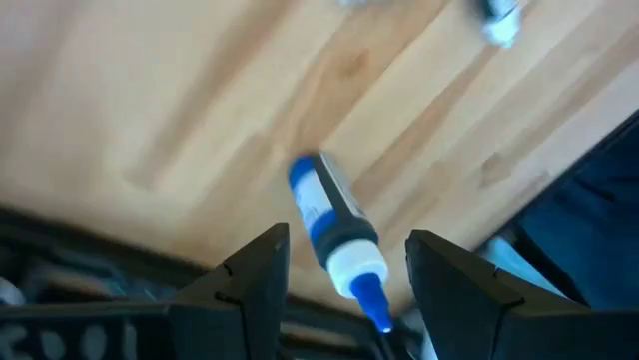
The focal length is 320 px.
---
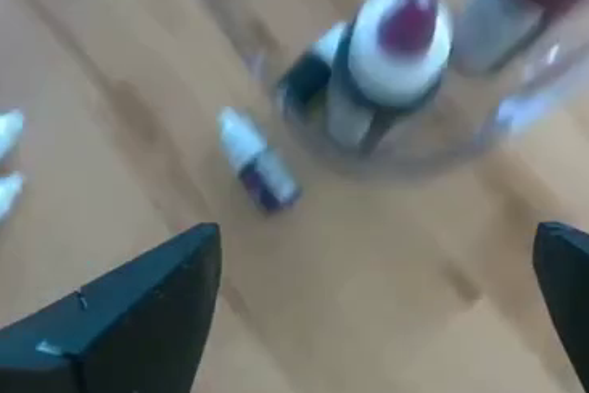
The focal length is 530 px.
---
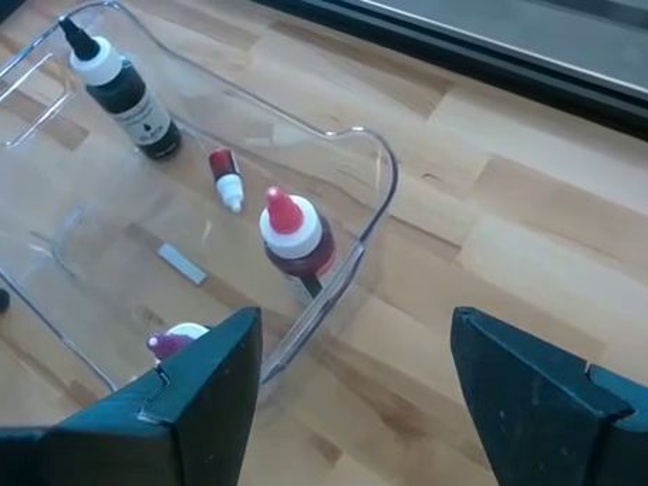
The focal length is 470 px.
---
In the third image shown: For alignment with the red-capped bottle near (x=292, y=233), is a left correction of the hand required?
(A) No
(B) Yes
B
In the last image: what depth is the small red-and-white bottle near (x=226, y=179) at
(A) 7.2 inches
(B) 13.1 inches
B
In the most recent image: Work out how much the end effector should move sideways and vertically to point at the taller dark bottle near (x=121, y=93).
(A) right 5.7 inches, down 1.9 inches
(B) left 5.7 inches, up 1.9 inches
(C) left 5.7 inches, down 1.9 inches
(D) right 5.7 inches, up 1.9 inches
B
